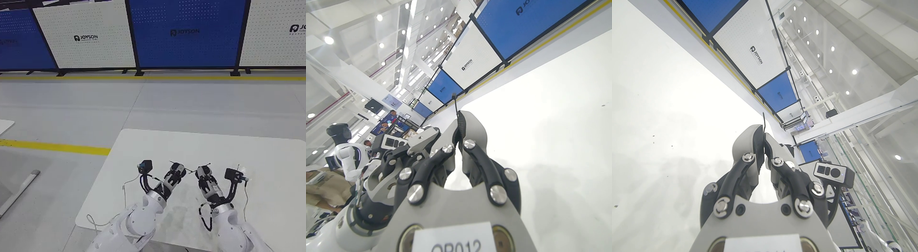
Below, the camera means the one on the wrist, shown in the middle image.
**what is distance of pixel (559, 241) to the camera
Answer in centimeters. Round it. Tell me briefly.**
The distance between the lens and pixel (559, 241) is 12 centimeters.

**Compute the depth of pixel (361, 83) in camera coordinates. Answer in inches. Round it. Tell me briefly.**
The camera sees pixel (361, 83) at a depth of 189 inches.

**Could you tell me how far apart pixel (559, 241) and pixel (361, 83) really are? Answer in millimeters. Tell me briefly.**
The distance separating pixel (559, 241) and pixel (361, 83) is roughly 6835 millimeters.

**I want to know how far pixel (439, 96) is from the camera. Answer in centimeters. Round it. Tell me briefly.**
The depth of pixel (439, 96) is 397 centimeters.

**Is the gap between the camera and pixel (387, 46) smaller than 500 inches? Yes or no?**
yes

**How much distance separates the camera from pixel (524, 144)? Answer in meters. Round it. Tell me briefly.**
Looking through the camera, pixel (524, 144) is about 0.22 meters away.

